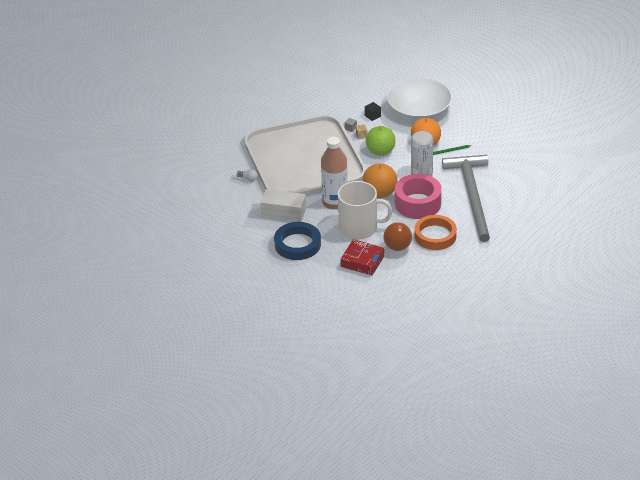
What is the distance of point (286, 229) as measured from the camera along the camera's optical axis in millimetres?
4095

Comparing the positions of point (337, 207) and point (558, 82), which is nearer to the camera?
point (337, 207)

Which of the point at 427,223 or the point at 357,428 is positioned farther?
the point at 427,223

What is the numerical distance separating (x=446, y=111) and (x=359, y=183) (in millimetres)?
471

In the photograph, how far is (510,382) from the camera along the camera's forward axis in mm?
3736

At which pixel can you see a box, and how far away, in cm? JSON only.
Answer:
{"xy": [283, 205], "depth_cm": 412.5}

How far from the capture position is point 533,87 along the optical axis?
14.853 ft

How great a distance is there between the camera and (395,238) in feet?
13.18

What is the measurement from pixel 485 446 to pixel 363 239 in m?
0.70

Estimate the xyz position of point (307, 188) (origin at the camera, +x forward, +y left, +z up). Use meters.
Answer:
(4.238, 0.030, 0.125)

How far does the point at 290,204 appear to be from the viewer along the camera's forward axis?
4126 mm

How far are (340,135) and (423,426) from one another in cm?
100.2

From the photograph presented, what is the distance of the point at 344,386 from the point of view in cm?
374.0

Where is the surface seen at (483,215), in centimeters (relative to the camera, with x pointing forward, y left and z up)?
(411.7, -38.5, 5.8)

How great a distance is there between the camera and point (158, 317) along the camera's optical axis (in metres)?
3.92

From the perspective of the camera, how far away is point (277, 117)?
446.0 cm

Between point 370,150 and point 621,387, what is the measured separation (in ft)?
3.12

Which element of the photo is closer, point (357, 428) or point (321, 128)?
point (357, 428)
